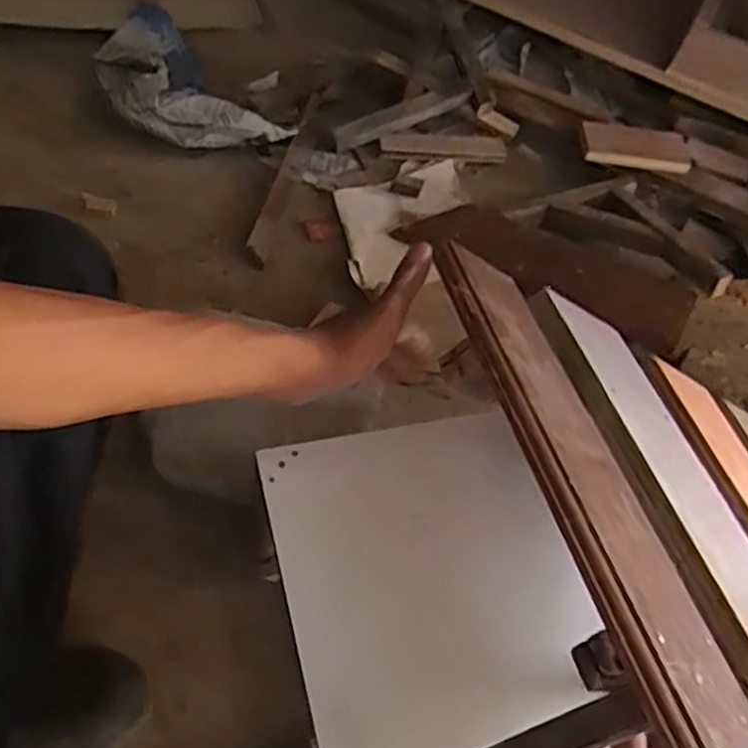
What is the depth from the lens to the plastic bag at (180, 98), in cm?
97.2
